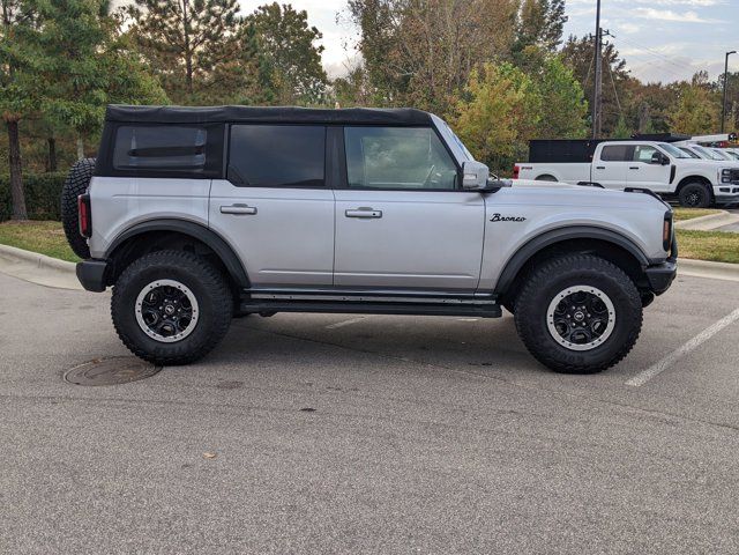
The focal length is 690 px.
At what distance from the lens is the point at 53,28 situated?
14.5m

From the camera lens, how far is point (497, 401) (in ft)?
14.8

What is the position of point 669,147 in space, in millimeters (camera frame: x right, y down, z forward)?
(8310, -3603, 19016)

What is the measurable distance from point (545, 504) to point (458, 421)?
107 centimetres

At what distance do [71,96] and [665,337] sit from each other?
13686 mm

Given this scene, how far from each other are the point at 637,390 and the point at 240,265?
301cm

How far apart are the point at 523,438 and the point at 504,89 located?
22377 mm

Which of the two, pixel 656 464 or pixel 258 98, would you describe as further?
pixel 258 98

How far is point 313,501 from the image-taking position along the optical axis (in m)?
3.19

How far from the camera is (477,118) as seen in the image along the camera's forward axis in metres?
24.4

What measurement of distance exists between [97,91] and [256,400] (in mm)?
12242

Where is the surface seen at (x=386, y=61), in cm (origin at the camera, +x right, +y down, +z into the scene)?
(79, -1019, 3244)

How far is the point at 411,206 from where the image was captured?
5031mm

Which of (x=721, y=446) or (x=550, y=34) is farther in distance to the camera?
(x=550, y=34)

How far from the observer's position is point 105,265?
5207mm

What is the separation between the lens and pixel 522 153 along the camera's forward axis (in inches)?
1234

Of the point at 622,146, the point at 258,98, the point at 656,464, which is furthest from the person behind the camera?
the point at 258,98

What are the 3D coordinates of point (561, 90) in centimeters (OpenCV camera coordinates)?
(1080, -1048, 3853)

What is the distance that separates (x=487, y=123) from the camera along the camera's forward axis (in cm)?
2453

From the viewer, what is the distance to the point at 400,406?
4441 millimetres

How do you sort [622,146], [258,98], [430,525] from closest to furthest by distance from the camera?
1. [430,525]
2. [622,146]
3. [258,98]

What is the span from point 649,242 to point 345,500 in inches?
123

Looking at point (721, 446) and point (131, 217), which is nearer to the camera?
point (721, 446)
